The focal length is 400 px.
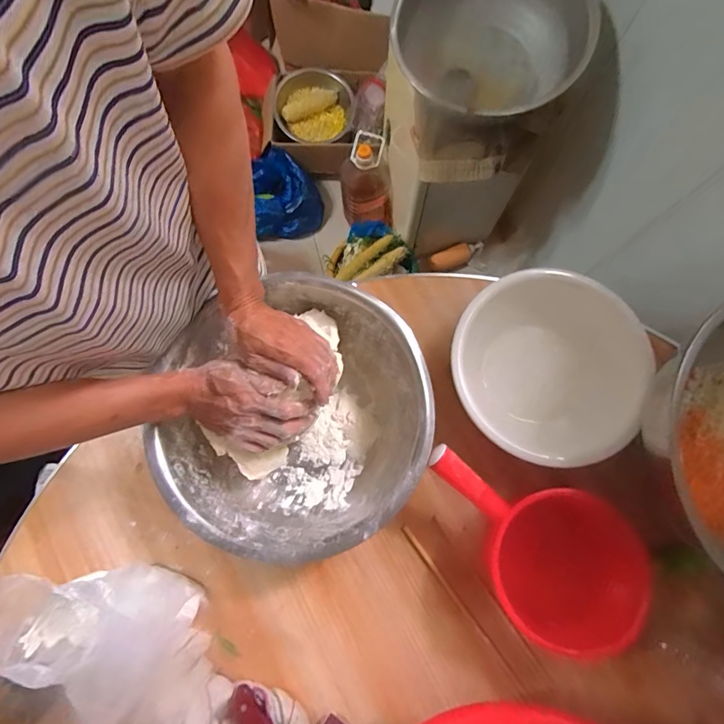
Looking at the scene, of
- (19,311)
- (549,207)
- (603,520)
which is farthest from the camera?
(549,207)

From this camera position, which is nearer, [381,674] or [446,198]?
[381,674]

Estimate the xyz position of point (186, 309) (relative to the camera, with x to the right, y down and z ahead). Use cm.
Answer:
(-21.8, -6.5, 50.1)

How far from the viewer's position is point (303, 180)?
137.6cm

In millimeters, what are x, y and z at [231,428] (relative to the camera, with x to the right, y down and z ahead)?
(-157, 80, 484)

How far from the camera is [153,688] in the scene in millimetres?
505

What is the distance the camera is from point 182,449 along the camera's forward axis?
54.8 centimetres

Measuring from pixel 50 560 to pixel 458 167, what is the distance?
1.001m

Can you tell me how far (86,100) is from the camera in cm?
23.7

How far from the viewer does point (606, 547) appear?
50.9 centimetres

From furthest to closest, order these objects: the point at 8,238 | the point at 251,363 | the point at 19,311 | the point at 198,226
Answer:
the point at 251,363 > the point at 198,226 > the point at 19,311 > the point at 8,238

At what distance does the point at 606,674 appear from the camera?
0.530 meters

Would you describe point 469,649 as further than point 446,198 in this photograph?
No

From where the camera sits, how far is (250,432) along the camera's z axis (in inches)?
19.39

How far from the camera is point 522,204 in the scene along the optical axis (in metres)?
1.223

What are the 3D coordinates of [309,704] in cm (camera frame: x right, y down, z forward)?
(-7.0, 46.0, 54.0)

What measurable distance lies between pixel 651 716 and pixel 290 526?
551mm

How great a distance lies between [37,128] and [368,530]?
1.509 feet

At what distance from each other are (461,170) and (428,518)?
711mm

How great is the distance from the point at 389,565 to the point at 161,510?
0.345 m

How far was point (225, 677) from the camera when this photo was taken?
21.11 inches

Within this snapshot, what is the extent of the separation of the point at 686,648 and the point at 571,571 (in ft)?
0.801

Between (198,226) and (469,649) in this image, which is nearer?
(198,226)
